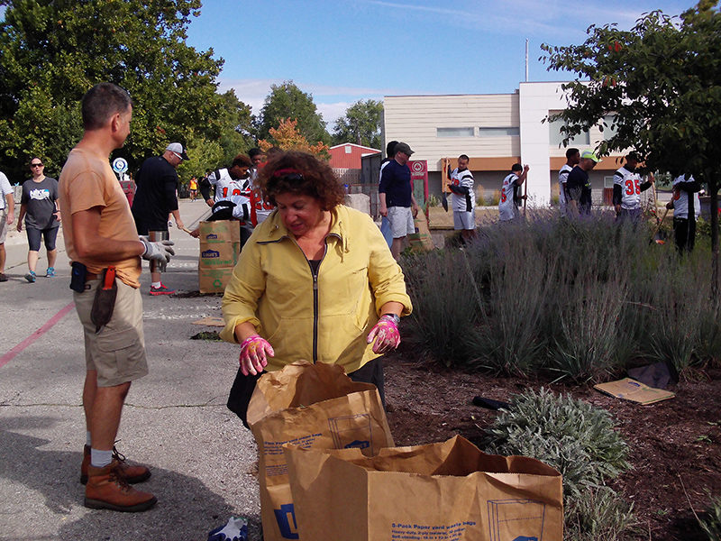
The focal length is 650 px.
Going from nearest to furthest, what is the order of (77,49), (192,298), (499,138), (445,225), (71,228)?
1. (71,228)
2. (192,298)
3. (445,225)
4. (77,49)
5. (499,138)

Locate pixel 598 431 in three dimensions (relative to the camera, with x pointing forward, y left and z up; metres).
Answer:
(3.27, -1.20, -0.81)

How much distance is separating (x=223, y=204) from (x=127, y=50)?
1004 inches

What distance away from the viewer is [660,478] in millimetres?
3205

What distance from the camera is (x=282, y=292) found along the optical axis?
2678mm

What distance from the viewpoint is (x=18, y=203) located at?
19.5m

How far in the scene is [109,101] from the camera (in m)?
3.21

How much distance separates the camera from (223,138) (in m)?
77.4

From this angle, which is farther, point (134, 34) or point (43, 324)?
point (134, 34)

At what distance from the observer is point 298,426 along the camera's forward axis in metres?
2.11

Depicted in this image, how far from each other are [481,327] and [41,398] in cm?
344

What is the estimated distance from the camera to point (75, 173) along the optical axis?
3094mm

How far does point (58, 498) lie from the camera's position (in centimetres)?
337

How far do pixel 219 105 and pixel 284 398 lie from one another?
32.4m

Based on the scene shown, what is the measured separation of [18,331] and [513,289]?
17.3ft

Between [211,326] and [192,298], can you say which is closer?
[211,326]

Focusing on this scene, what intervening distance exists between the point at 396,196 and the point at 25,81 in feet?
87.1

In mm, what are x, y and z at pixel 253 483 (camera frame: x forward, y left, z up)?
(3514, 579, -1155)

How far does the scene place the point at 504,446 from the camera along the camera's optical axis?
328 centimetres

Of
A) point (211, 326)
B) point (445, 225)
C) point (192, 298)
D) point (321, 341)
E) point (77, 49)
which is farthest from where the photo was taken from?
point (77, 49)

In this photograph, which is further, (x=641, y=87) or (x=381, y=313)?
(x=641, y=87)

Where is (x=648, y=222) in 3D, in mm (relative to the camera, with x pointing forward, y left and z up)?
(8547, -3794, 635)

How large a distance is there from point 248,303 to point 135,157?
30.7m
